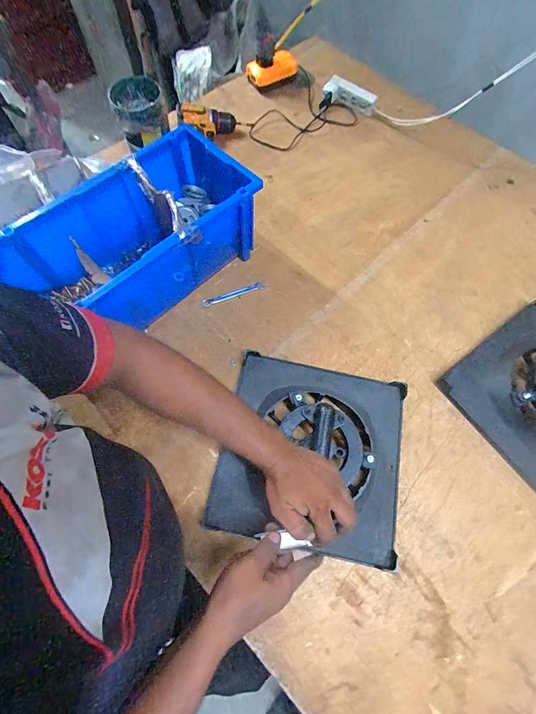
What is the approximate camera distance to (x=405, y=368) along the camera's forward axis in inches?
24.41

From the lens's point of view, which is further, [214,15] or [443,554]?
[214,15]

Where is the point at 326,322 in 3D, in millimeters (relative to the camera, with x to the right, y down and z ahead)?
(114, -67, 638)

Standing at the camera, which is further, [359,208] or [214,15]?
[214,15]

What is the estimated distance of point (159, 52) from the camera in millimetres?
1155

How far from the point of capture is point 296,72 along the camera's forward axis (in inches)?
35.30

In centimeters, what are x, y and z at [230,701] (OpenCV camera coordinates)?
(-12.1, 112.0, 105.8)

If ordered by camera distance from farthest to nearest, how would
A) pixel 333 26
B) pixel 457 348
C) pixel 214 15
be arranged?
pixel 214 15 → pixel 333 26 → pixel 457 348

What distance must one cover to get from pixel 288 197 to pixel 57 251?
49.7 cm

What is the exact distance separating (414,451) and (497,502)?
0.485ft

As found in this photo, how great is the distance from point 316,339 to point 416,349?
0.639ft

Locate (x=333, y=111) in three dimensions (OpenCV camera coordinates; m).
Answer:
(0.174, -0.653, 0.865)

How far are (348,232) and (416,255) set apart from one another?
6.08 inches

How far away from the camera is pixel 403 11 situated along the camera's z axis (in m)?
0.820

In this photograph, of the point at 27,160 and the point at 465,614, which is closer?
the point at 465,614

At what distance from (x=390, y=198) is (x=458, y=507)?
2.150 feet

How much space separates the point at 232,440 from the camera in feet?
1.342

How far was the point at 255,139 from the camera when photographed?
83.7 cm

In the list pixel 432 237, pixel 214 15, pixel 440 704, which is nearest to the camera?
pixel 440 704

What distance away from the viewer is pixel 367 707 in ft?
1.450

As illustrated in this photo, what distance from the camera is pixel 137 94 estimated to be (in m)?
0.711

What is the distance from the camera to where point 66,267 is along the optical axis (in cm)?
58.5

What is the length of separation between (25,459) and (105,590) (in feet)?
0.427
